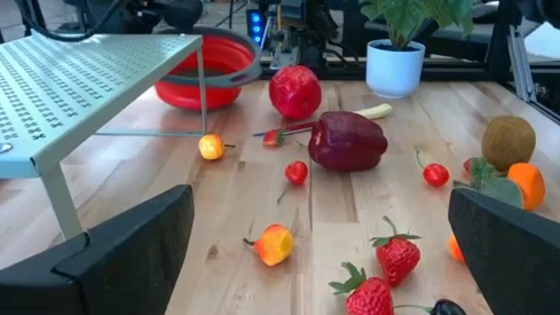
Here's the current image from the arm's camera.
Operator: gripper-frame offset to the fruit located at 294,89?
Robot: Left: 0.4 centimeters / down: 6.3 centimeters / forward: 42.7 centimeters.
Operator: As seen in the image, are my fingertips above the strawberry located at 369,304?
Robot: Yep.
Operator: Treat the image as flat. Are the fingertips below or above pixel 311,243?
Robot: Above.
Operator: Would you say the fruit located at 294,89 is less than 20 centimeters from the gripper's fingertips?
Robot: Nope.
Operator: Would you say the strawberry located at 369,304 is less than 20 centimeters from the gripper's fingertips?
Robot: Yep.
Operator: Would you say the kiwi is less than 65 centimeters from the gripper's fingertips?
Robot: Yep.
